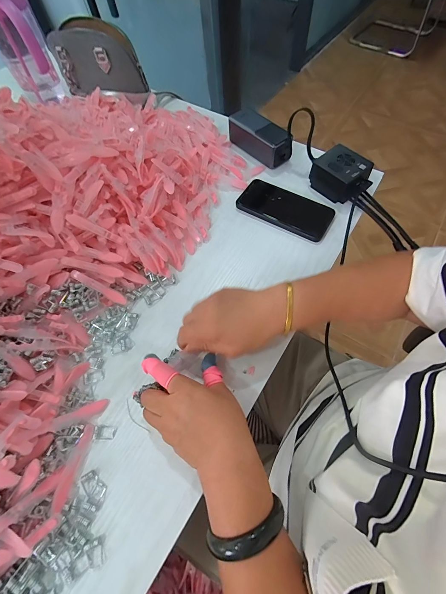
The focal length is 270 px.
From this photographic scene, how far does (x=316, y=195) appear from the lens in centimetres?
47.1

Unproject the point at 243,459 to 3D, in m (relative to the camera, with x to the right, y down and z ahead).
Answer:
(0.020, 0.148, 0.253)

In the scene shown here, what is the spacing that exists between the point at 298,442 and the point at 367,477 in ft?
0.43

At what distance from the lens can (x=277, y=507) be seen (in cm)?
26.1

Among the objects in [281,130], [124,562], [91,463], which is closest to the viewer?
[124,562]

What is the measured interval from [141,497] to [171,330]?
0.18m

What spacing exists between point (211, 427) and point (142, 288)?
22.3 centimetres

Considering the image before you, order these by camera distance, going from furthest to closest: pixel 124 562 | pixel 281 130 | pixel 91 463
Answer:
1. pixel 281 130
2. pixel 91 463
3. pixel 124 562

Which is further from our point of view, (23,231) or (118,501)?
(23,231)

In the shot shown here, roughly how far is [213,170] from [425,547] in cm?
54.5

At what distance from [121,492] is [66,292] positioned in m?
0.25

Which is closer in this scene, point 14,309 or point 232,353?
point 232,353

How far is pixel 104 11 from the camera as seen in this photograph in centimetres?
149.6

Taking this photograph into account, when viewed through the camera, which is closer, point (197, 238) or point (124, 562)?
point (124, 562)

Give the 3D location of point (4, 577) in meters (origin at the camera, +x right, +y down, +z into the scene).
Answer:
(-0.193, 0.249, 0.264)

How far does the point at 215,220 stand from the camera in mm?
461

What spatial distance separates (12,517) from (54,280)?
25.3cm

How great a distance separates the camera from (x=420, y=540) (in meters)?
0.18

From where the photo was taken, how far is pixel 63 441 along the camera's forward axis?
1.044ft

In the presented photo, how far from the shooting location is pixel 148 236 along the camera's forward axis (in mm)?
422

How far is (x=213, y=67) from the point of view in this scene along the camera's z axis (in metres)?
1.41

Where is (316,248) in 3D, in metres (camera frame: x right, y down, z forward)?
(0.152, -0.080, 0.425)

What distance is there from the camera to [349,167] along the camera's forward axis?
1.439ft
